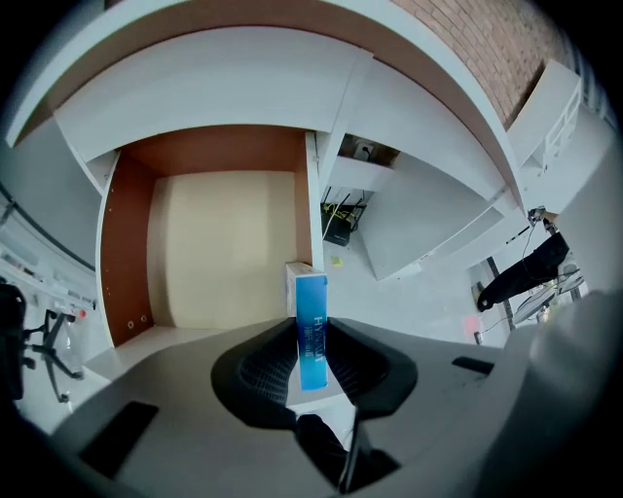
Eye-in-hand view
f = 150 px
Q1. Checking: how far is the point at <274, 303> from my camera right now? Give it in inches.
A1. ~9.3 inches

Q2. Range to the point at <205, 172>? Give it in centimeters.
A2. ~23.1 centimeters

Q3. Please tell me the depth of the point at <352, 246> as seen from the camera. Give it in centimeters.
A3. ~93.5 centimeters

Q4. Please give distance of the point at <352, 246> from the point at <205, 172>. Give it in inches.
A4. ~34.0 inches

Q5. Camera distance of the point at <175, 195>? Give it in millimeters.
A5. ~212 millimeters

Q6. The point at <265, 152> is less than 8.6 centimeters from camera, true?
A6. no

